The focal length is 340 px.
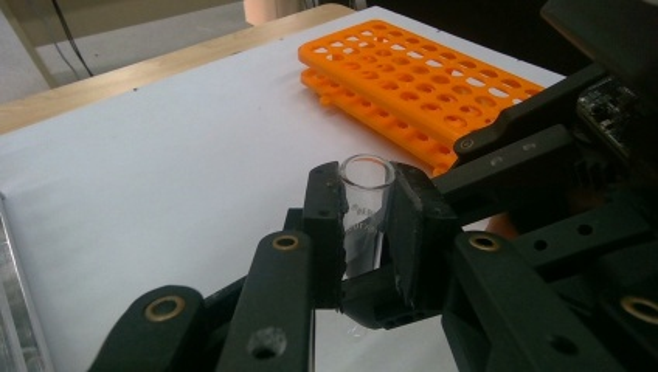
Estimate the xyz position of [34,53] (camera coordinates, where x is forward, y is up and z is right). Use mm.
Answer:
(1197, 476, -1052)

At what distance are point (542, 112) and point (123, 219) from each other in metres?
0.26

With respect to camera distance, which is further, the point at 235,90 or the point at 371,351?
the point at 235,90

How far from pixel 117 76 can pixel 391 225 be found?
0.45 meters

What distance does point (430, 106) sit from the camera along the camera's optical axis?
0.893 feet

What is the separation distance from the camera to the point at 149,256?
225 mm

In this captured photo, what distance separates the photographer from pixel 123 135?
0.31m

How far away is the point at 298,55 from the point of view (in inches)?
13.21

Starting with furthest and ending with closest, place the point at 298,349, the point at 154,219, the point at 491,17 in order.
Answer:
the point at 491,17 → the point at 154,219 → the point at 298,349

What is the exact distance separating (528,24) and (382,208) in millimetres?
1006

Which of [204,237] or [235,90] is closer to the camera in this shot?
[204,237]

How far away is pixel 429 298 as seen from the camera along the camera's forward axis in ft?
0.27

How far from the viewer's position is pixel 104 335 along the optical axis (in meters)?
0.19

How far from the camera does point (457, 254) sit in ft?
0.24

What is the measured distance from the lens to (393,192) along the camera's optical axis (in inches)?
3.89

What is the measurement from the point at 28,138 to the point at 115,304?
0.689 feet

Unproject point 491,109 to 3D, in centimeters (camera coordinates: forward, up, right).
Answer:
(26.6, 6.1, 12.9)

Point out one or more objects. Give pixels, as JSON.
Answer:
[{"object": "clear glass test tube", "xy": [365, 210]}]
